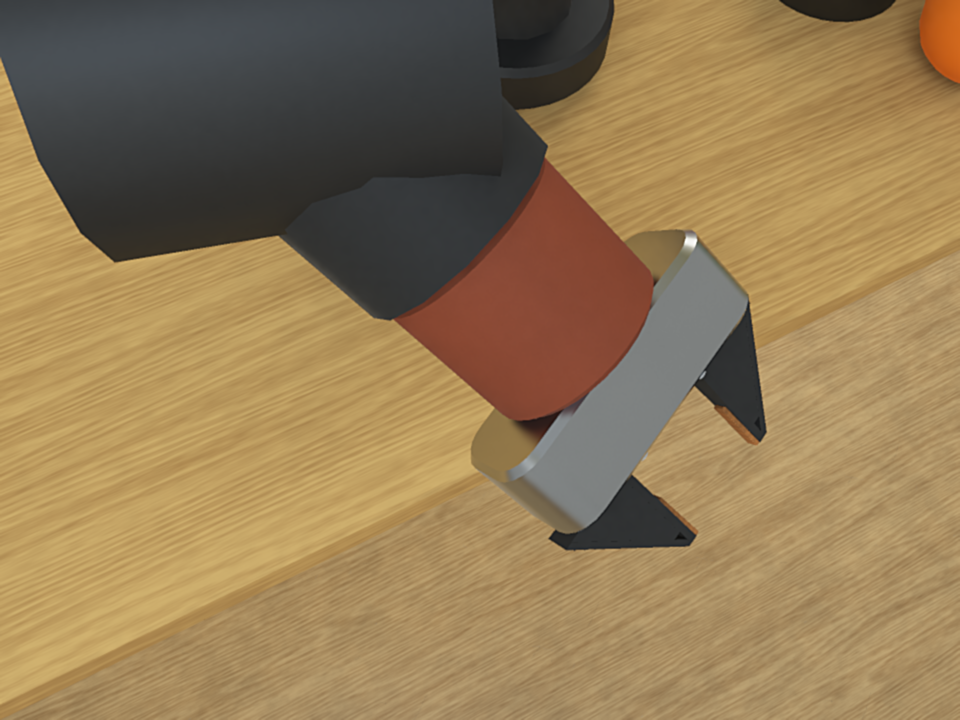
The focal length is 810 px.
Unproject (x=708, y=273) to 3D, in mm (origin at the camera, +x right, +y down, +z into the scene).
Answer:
(74, -28, 261)

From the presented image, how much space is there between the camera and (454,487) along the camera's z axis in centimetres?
41.9

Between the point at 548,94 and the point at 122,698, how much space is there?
1113mm

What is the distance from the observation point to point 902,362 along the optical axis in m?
1.431

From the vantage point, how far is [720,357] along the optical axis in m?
0.287

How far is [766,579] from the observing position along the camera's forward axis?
1272 millimetres

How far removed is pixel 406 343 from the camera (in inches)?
17.43

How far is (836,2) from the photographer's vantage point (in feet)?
1.749

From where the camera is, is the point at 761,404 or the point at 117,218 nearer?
the point at 117,218

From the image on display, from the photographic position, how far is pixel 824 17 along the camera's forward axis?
54.5 cm

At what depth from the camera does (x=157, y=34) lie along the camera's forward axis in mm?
173

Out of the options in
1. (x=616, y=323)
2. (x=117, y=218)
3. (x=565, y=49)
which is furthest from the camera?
(x=565, y=49)

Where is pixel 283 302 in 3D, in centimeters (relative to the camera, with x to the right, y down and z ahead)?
(-11.0, -3.2, 45.2)

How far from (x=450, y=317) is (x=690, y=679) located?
114.4cm

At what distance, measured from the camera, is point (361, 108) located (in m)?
0.186

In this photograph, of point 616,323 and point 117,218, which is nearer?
point 117,218

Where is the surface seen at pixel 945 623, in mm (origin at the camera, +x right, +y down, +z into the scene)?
(720, 408, 1247)

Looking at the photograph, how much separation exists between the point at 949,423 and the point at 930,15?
108.3cm

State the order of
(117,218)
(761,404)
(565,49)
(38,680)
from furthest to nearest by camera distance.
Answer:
(565,49) → (38,680) → (761,404) → (117,218)

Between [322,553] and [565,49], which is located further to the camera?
[565,49]

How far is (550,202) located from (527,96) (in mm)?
295

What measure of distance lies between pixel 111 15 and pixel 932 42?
1.644 feet

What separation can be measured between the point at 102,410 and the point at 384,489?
0.156m
